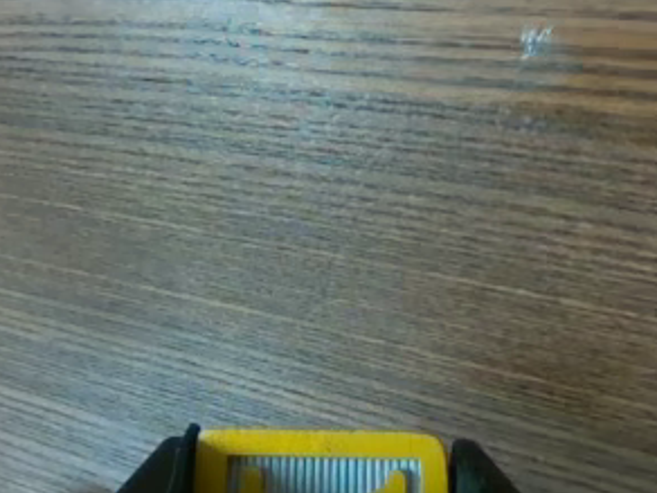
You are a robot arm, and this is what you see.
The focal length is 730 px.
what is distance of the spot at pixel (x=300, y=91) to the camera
Looks like 13.8 cm.

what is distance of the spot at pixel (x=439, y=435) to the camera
Looks like 13.9 cm.

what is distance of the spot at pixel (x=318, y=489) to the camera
Looks like 8.6 cm.

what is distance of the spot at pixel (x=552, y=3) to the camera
Looks like 11.7 cm.

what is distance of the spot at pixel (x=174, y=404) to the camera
Looks like 16.4 cm.

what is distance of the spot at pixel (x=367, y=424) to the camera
Looks like 14.5 cm.

